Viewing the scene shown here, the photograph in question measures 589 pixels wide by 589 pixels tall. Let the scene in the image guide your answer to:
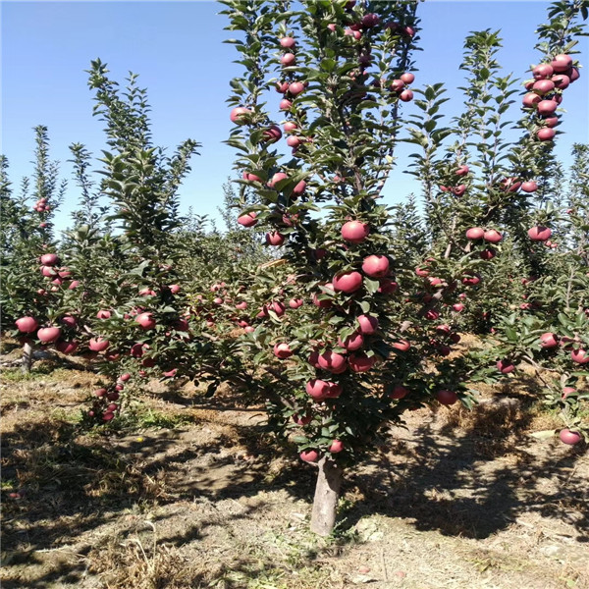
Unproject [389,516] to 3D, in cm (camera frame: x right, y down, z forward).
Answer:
(118, 276, 530)

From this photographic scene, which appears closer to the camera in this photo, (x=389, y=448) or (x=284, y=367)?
(x=389, y=448)

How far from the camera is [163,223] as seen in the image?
12.9 feet

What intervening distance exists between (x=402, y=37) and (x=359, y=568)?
555cm

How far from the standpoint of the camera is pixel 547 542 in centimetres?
492

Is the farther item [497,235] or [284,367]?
[284,367]

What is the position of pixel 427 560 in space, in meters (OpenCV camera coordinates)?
(1.37, 2.74, 4.41)

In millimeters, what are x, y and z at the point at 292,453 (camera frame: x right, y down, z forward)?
(-35, 2259, 6094)

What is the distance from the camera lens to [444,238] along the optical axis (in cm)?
554

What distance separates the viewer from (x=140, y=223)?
377 cm

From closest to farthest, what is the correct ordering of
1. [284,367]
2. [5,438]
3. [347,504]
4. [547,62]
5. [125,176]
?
1. [125,176]
2. [547,62]
3. [347,504]
4. [5,438]
5. [284,367]

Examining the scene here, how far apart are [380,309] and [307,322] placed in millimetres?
780

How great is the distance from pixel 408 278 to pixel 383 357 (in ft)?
3.60

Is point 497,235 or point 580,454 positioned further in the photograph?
point 580,454

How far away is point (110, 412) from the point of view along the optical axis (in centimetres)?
648

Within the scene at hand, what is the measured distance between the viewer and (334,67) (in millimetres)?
3309

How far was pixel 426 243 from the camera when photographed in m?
5.52

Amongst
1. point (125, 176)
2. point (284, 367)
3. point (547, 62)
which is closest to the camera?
point (125, 176)

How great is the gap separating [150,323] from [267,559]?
2.64 m

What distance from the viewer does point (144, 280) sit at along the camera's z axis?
3.78 metres

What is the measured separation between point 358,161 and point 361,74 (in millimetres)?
907

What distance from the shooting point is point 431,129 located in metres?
4.12

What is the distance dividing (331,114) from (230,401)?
718 cm
